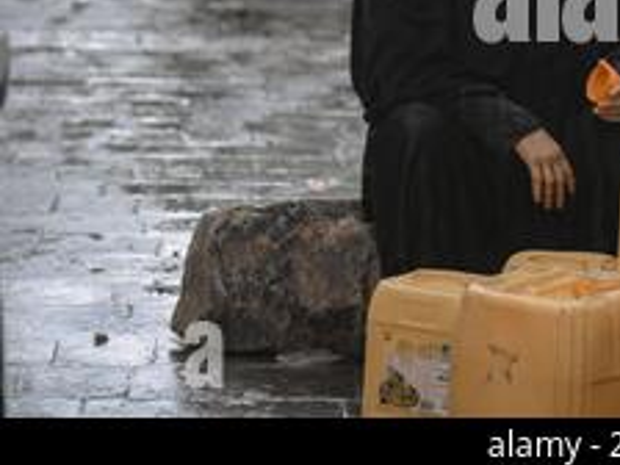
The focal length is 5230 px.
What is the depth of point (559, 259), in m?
10.770
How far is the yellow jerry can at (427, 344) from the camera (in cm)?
1051.7
